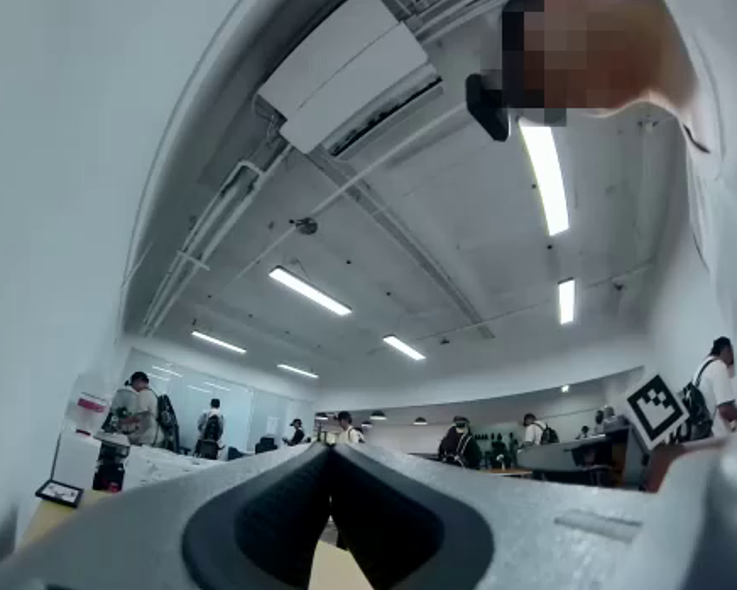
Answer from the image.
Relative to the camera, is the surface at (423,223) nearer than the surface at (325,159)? no
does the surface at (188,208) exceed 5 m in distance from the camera no
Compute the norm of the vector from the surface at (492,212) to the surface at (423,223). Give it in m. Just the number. 0.82
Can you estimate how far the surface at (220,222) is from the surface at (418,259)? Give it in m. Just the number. 2.48
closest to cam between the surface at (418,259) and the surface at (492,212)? surface at (492,212)
